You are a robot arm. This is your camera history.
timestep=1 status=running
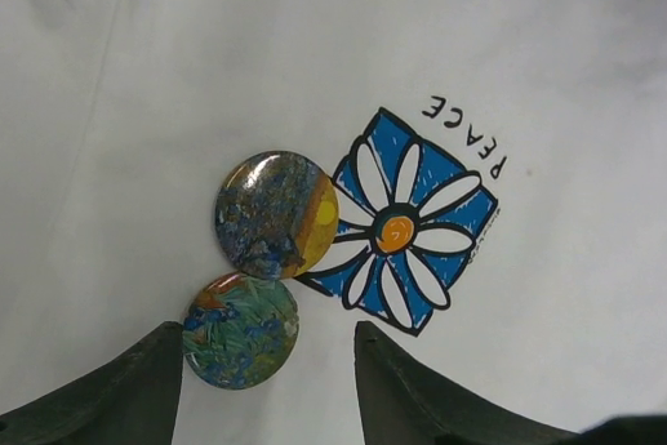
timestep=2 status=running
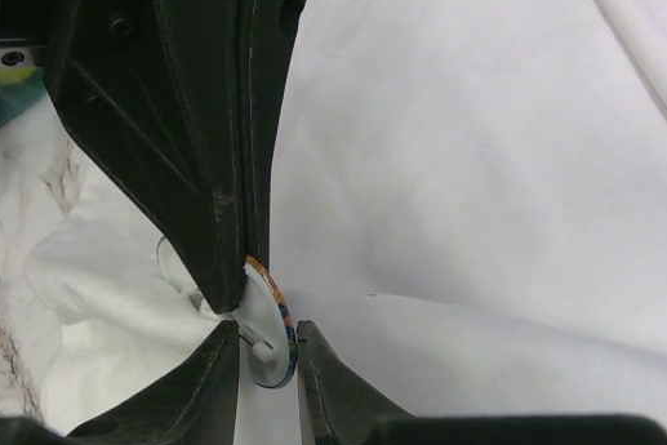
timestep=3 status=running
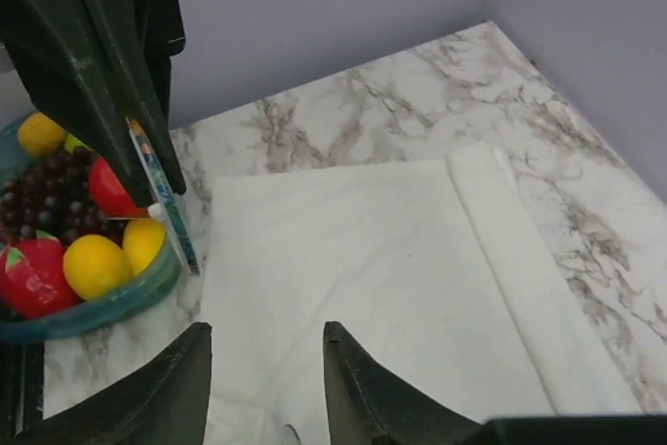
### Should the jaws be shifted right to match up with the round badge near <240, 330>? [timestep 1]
No.

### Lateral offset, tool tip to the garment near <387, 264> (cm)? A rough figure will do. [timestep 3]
Close to 12 centimeters right.

